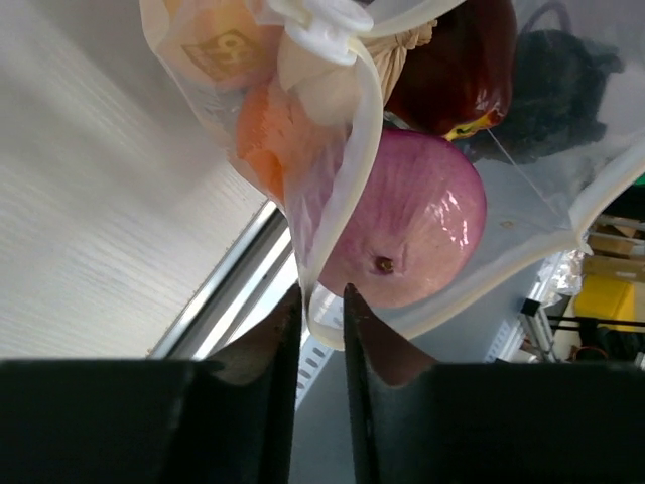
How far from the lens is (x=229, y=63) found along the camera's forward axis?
0.424 feet

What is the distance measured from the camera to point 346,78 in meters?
0.108

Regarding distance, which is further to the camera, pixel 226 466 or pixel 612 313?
pixel 612 313

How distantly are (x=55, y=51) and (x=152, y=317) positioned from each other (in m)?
0.158

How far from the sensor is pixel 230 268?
29.0cm

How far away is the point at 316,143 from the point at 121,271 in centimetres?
17.0

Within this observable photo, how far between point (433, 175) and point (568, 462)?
0.388 ft

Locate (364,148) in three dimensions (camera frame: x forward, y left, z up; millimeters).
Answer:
(113, -11, 25)

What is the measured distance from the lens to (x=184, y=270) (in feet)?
0.873

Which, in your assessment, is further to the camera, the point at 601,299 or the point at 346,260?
the point at 601,299

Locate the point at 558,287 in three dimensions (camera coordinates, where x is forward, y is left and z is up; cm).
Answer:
(97.9, -58.4, -12.5)

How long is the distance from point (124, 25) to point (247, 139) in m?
0.127

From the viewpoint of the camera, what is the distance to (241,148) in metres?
0.152

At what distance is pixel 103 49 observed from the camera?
0.207 metres

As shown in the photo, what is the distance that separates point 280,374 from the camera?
7.1 cm

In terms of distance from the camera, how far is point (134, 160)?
0.754ft

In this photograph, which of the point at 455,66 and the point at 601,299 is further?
the point at 601,299
